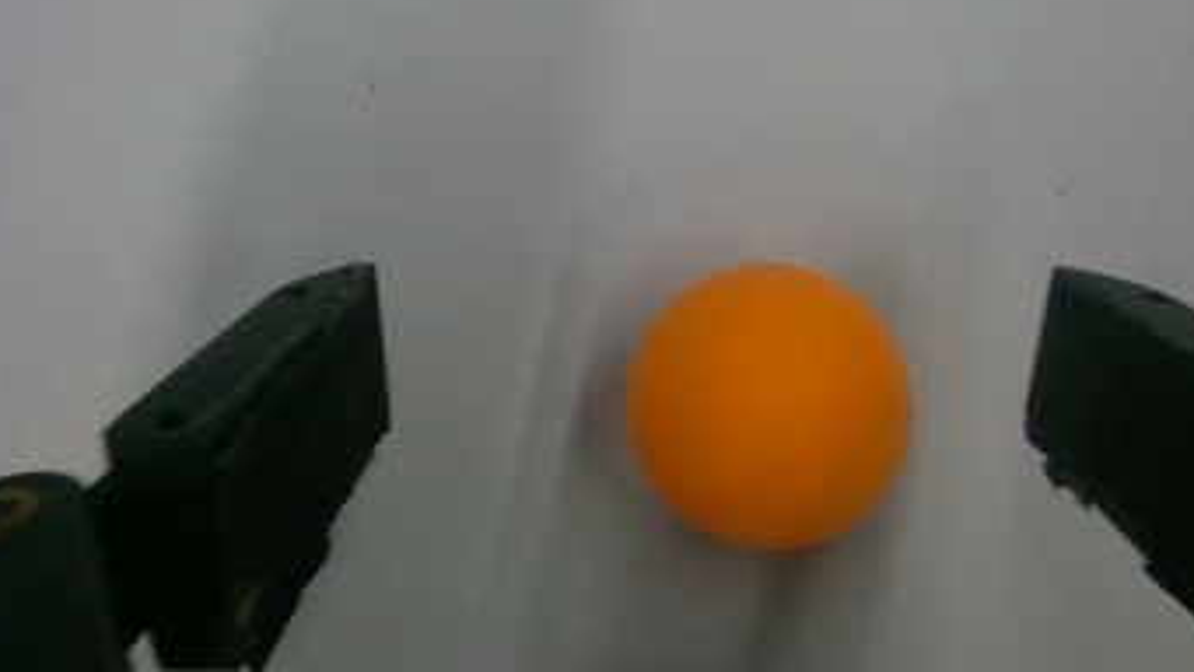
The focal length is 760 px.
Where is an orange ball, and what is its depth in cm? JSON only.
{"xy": [768, 372], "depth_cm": 9.7}
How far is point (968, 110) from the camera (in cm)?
13.7
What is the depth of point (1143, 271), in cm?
13.1
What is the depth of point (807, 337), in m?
0.099
